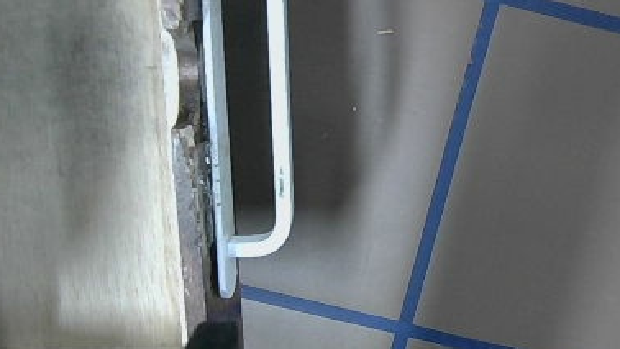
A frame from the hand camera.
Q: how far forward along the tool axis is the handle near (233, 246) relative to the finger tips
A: roughly 18.6 cm
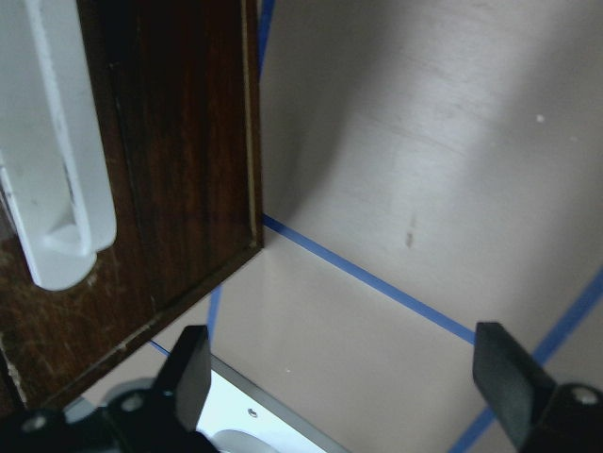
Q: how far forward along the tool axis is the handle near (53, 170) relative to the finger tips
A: roughly 2.2 cm
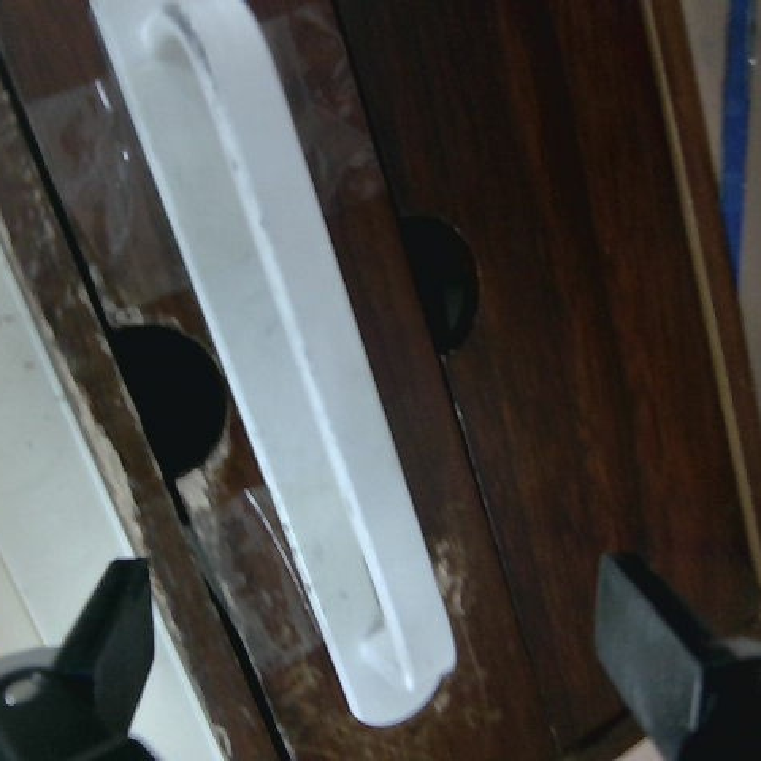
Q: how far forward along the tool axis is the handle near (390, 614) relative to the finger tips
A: roughly 0.5 cm
